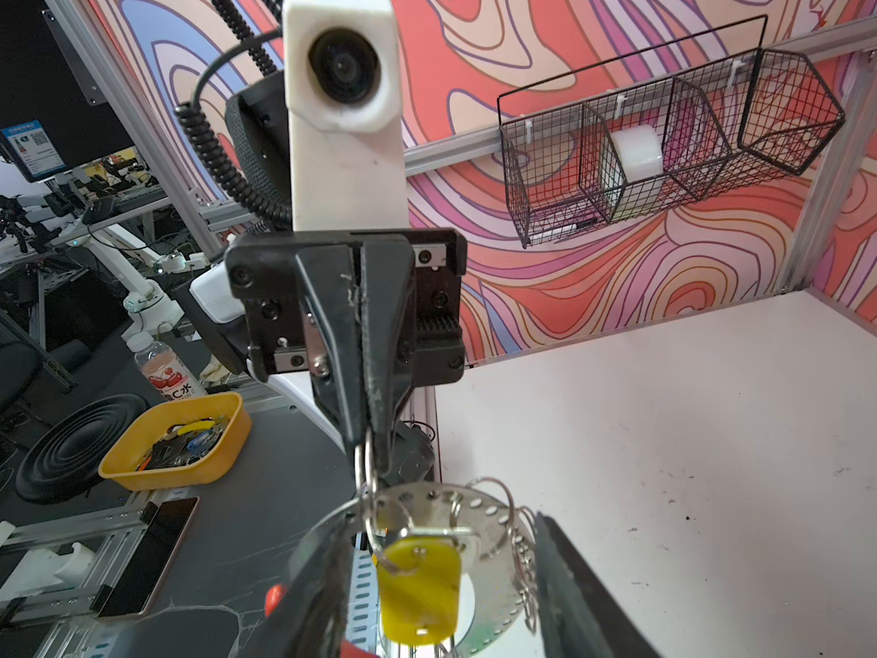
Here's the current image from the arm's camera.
[request] How do I get my jaws over to the yellow-tagged key located at (419, 593)? Need all three directions. Measure in m. Round it.
[reply] 0.00 m left, then 0.01 m down, then 0.01 m back
